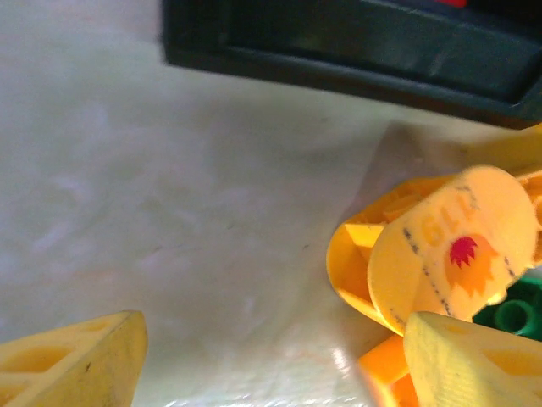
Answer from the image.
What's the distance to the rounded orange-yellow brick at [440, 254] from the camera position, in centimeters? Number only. 9.7
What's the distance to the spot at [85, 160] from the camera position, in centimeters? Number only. 10.5
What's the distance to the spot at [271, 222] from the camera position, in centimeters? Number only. 11.8
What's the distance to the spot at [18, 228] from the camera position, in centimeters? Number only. 10.0
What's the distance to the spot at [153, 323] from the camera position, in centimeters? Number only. 10.8
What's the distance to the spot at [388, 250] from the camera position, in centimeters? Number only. 9.3
